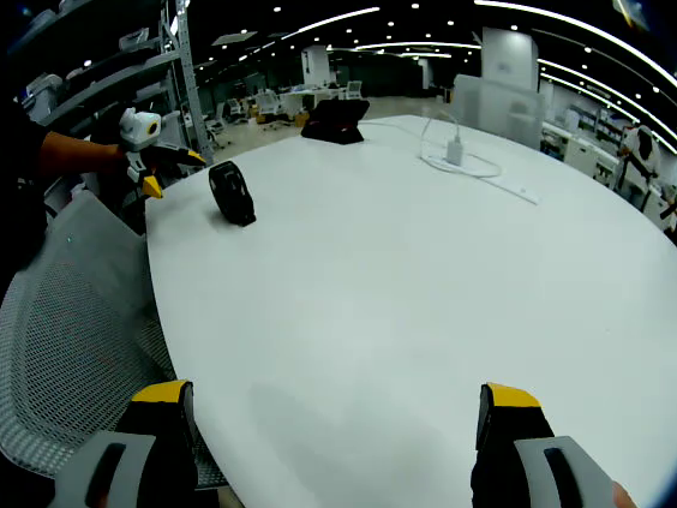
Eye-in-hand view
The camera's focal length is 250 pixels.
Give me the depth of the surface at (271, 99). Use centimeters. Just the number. 396.9
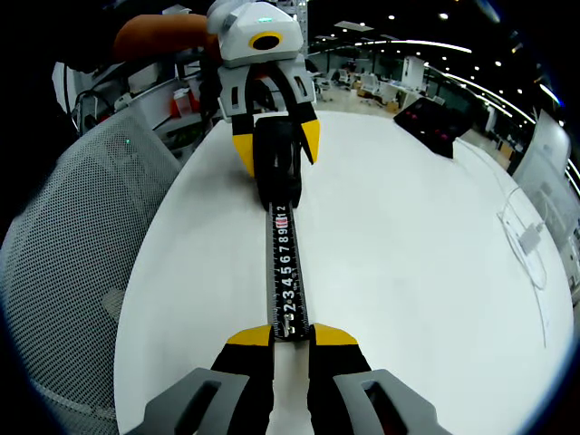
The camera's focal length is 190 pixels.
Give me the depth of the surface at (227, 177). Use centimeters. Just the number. 25.4
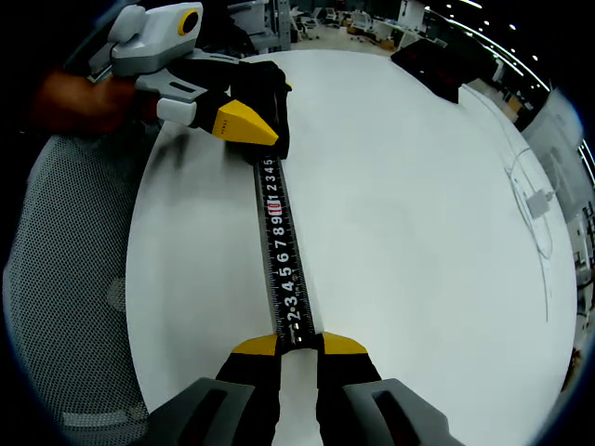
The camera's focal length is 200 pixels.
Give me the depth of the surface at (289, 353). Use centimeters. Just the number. 12.1
